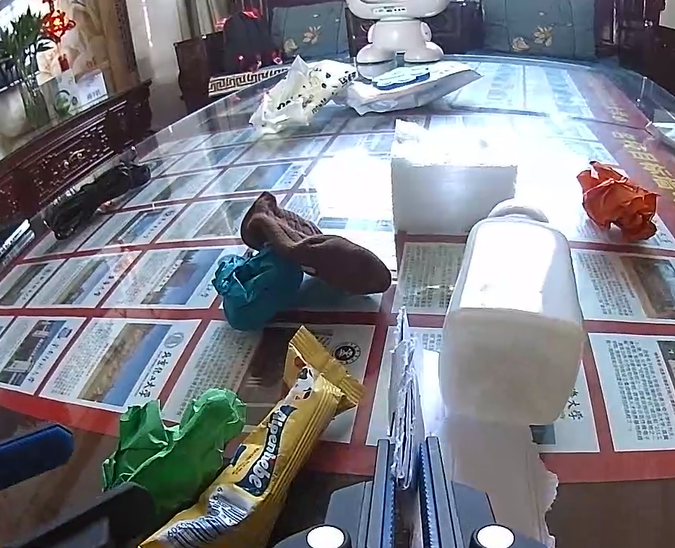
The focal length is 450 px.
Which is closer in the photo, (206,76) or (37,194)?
(37,194)

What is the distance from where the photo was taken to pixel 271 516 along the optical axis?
13.1 cm

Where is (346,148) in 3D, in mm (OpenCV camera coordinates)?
(7, -136, 468)

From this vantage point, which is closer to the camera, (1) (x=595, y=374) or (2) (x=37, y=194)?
(1) (x=595, y=374)

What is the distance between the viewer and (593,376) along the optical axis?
0.579 ft

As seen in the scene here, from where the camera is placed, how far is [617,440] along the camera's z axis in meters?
0.146

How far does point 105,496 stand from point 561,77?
3.258ft

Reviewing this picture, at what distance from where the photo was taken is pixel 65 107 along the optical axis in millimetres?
1790

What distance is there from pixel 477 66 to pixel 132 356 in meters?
0.955

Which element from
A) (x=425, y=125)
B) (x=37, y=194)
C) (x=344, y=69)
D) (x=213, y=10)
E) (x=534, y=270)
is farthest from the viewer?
(x=213, y=10)

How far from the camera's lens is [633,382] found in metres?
0.168

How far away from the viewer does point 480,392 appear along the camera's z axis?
0.490ft

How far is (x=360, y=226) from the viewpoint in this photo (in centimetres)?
31.9

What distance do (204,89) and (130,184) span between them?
1.677m

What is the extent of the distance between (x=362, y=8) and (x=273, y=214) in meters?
0.952

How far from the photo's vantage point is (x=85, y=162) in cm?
157.7

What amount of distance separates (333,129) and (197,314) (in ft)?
1.170

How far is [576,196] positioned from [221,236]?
0.942 feet

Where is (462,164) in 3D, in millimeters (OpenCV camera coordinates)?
(77, -71, 267)

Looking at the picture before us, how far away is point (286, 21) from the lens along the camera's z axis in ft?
6.650

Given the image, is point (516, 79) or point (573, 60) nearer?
point (516, 79)

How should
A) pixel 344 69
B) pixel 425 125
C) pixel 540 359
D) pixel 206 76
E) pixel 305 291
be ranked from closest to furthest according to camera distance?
pixel 540 359
pixel 305 291
pixel 425 125
pixel 344 69
pixel 206 76

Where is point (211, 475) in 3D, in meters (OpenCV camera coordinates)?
(-0.045, 0.067, 0.137)
